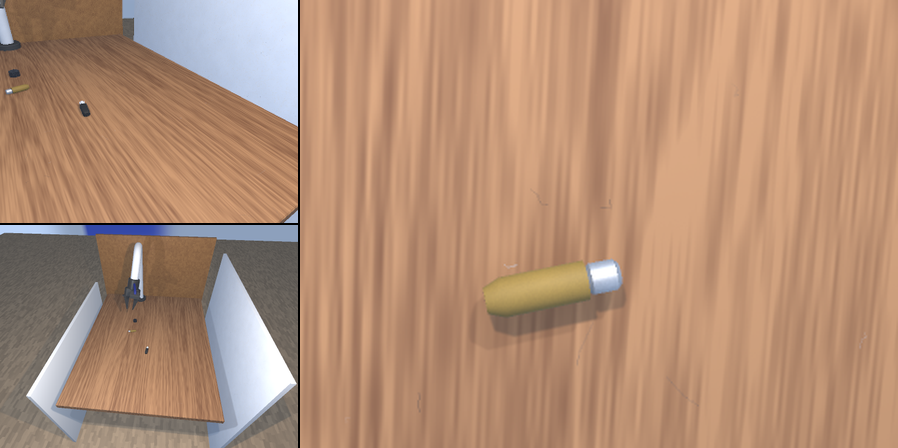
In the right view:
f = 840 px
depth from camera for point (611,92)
It's about 0.341 m away.
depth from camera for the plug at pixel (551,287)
It's about 0.330 m away.
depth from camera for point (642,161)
It's about 0.347 m away.
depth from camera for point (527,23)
It's about 0.331 m away.
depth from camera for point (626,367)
It's about 0.357 m away.
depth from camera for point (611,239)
It's about 0.349 m away.
